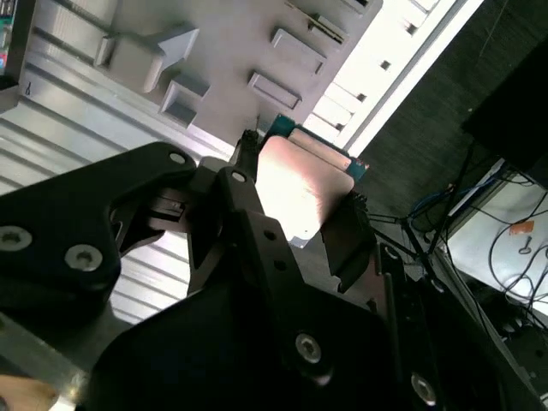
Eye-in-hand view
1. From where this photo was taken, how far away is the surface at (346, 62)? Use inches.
13.9 inches
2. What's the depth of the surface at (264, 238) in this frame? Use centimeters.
8.3 centimeters
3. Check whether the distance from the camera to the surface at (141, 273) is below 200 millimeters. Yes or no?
No
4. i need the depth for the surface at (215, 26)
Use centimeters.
33.1 centimeters
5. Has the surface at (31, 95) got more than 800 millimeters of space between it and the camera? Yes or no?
No
